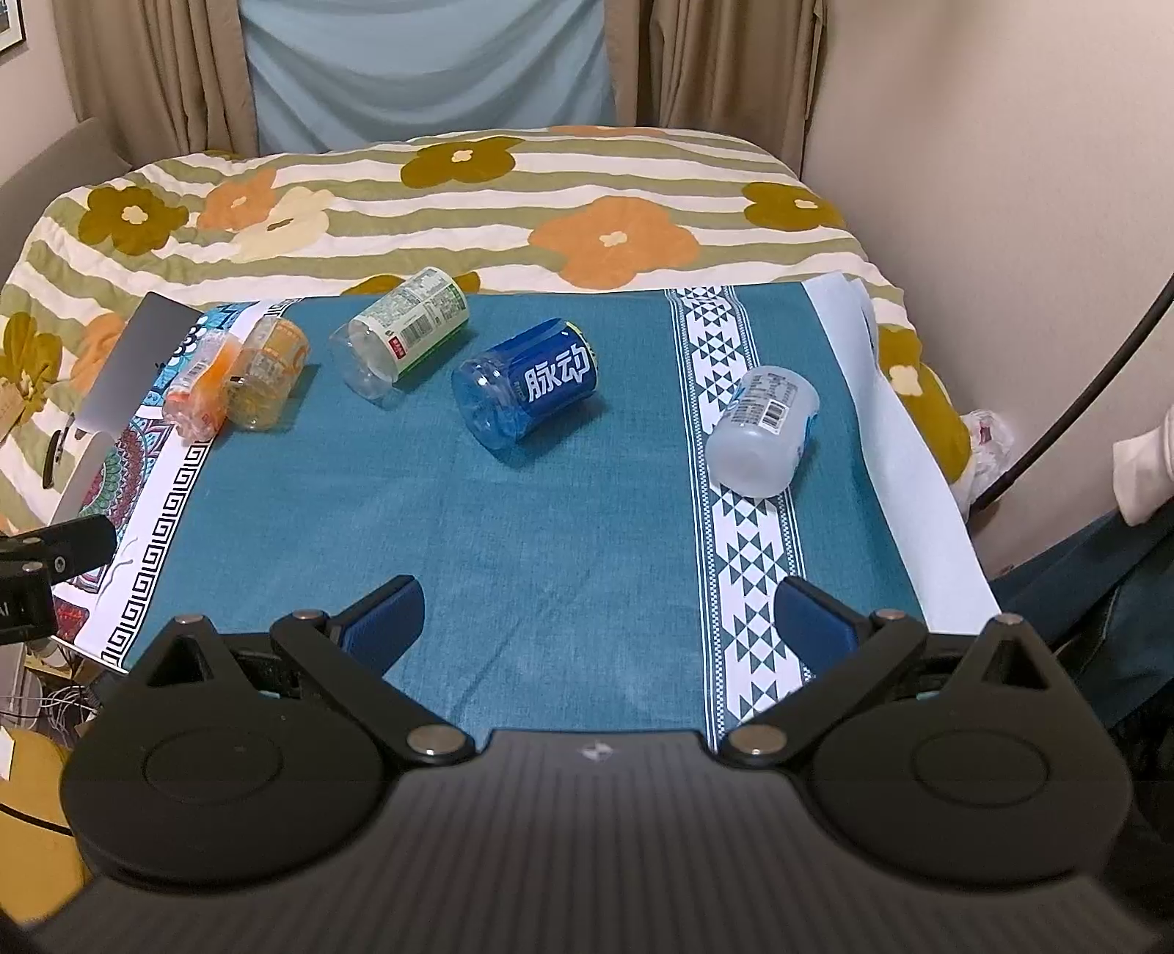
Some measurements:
Operator: Please work out how wide the blue bottle is. I need it in centimetres.
Robot: ~5.9 cm
